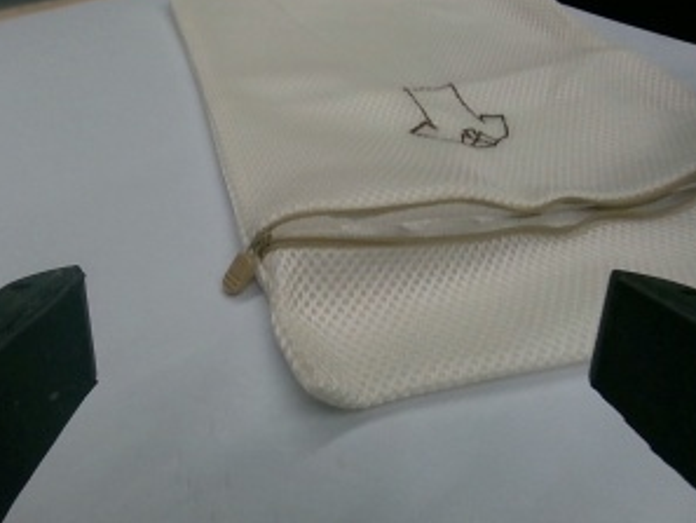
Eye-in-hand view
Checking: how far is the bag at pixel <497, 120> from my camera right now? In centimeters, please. around 30.7 centimeters
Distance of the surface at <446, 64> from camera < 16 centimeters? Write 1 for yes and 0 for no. 0
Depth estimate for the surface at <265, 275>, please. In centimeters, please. around 19.6 centimeters
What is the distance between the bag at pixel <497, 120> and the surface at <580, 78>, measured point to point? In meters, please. around 0.066 meters
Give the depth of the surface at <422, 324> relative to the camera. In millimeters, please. around 196 millimeters
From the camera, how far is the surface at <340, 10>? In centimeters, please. around 38.9 centimeters
